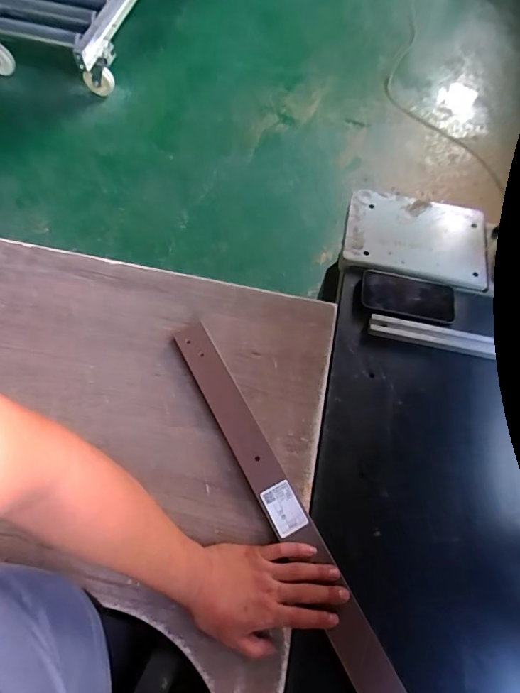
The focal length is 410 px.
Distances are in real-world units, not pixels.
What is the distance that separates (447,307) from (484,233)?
0.581 ft

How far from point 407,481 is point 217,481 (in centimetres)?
26.3

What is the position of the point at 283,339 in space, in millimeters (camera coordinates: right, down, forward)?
(37, -11, 649)

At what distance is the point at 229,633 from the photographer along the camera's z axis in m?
0.46

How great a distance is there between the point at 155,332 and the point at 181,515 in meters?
0.27

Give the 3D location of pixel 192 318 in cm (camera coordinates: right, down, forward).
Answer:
(-10.7, -4.5, 65.1)

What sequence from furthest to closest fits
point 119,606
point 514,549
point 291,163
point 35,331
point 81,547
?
point 291,163, point 35,331, point 514,549, point 119,606, point 81,547

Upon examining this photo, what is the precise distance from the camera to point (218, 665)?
477mm

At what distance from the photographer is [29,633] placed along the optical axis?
0.32 meters

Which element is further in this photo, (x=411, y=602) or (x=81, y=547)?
(x=411, y=602)

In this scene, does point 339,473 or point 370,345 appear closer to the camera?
point 339,473

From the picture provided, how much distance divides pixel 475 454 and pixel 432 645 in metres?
0.25

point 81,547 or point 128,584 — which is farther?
point 128,584

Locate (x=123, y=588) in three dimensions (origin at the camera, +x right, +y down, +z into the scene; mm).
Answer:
(-166, 296, 500)

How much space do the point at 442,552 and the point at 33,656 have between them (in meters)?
0.47

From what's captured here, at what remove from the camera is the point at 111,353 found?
0.63 metres

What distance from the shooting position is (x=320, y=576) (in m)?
0.49

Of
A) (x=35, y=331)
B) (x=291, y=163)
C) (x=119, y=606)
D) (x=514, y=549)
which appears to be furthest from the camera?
(x=291, y=163)

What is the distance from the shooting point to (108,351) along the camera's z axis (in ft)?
2.07

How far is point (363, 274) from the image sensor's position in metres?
0.69

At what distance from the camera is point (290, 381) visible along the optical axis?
624mm

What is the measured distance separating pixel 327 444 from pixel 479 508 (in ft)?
0.73

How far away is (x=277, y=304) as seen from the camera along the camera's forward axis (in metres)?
0.67
